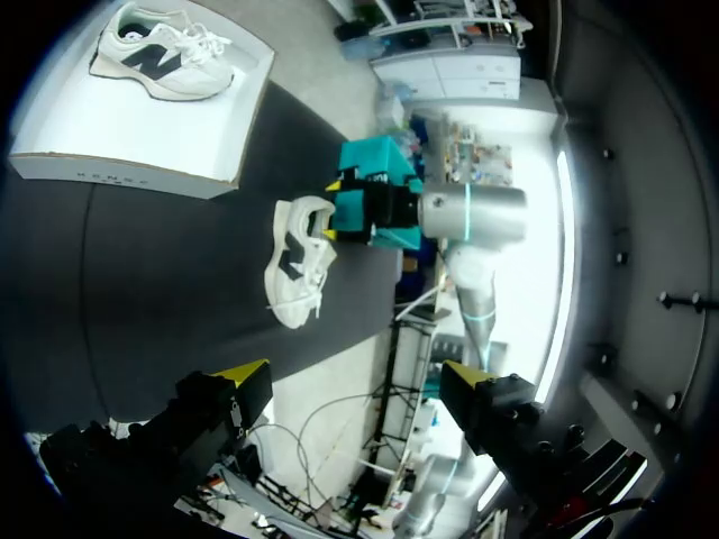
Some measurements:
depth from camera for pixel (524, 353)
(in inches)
102.0 inches.

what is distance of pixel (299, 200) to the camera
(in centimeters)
46.0 centimeters.

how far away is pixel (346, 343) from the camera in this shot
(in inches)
32.4 inches.

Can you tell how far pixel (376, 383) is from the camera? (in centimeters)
329.3 centimeters.

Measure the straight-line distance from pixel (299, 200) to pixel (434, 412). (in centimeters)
344.8 centimeters.

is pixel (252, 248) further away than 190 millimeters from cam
Yes.

